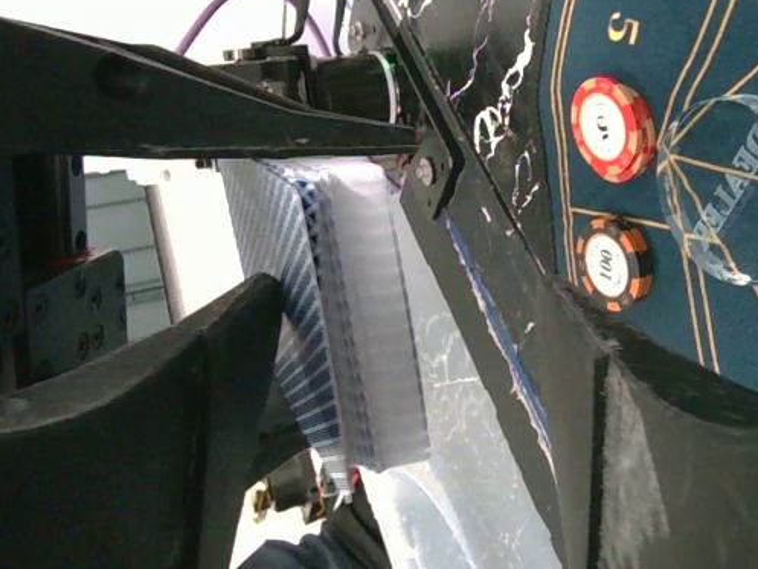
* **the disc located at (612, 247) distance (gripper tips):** 6 inches
